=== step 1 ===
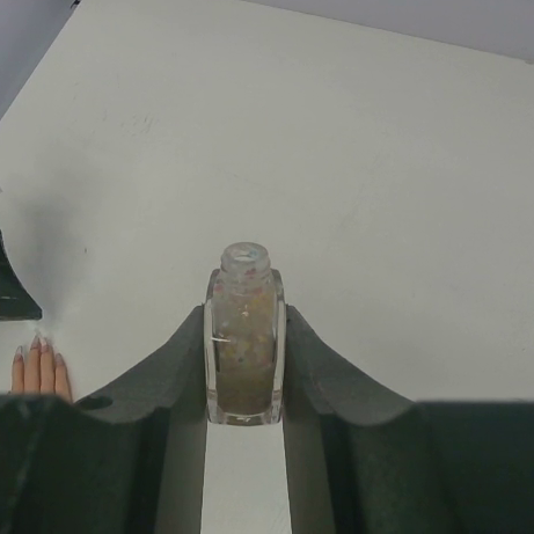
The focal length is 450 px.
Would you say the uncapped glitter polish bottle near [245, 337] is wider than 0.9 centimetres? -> yes
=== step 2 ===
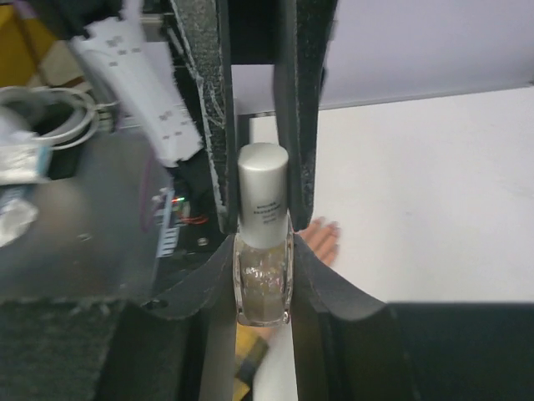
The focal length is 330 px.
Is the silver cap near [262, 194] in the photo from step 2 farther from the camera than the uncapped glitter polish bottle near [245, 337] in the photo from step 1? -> no
